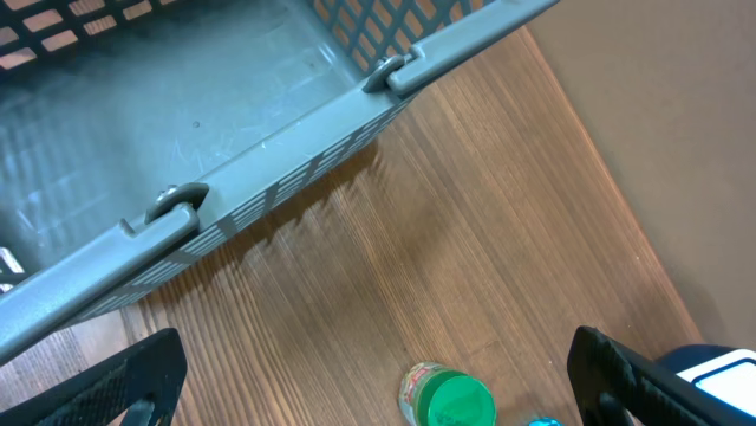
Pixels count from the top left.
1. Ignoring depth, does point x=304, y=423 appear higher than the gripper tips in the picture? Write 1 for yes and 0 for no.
0
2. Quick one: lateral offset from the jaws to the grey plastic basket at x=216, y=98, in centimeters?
left by 16.6 cm
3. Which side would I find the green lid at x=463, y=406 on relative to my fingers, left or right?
right
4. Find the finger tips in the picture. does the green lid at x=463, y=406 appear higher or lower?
lower
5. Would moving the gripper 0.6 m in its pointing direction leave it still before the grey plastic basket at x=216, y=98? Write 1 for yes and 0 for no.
0
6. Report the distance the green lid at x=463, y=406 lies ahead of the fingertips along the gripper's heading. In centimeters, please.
15.5 cm
